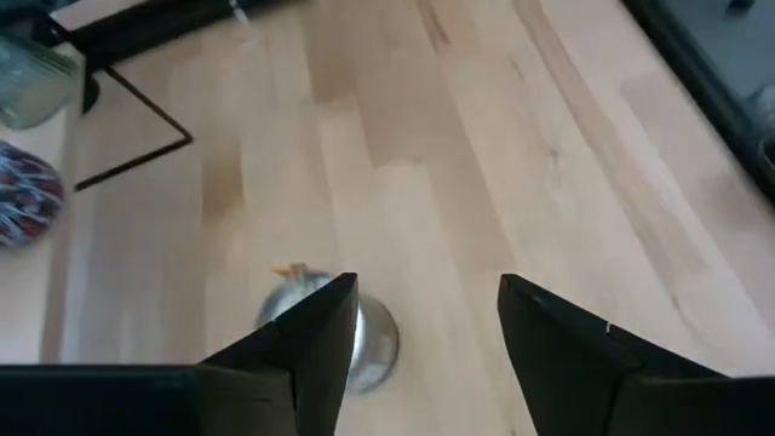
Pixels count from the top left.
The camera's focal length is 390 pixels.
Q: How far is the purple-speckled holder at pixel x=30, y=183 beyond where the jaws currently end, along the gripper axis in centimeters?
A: 12.8
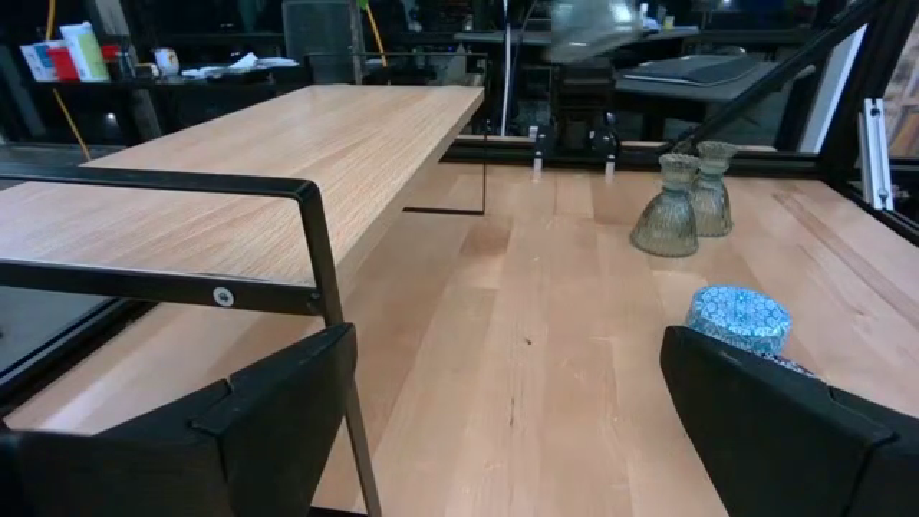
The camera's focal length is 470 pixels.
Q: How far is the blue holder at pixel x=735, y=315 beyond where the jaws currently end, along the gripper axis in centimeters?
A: 19.7
